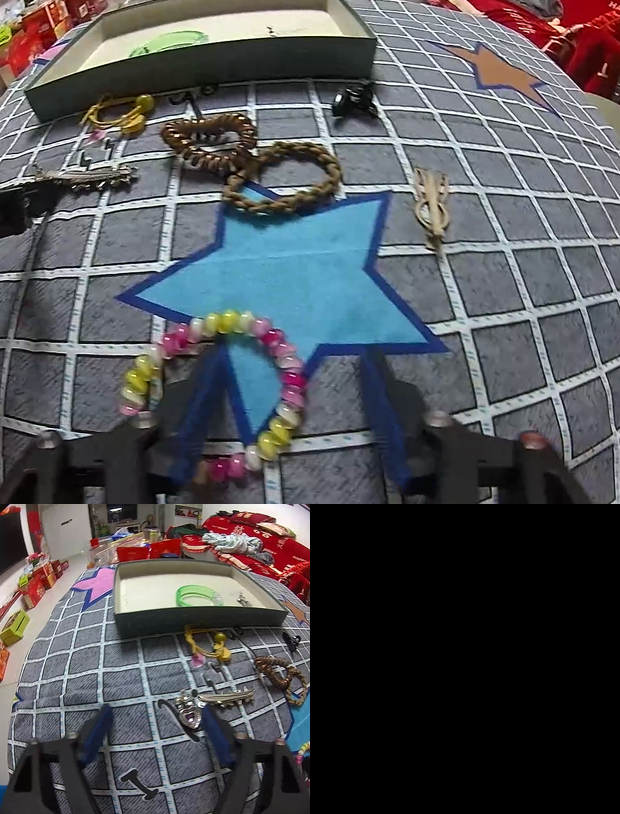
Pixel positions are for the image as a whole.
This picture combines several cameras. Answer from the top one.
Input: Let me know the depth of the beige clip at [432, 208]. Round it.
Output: Roughly 0.17 m from the viewpoint.
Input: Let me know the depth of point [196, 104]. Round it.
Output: Roughly 0.21 m from the viewpoint.
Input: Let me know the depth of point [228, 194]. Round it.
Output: Roughly 0.16 m from the viewpoint.
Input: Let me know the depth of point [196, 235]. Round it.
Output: Roughly 0.15 m from the viewpoint.
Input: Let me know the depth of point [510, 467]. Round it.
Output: Roughly 0.06 m from the viewpoint.
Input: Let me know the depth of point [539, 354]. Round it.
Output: Roughly 0.13 m from the viewpoint.
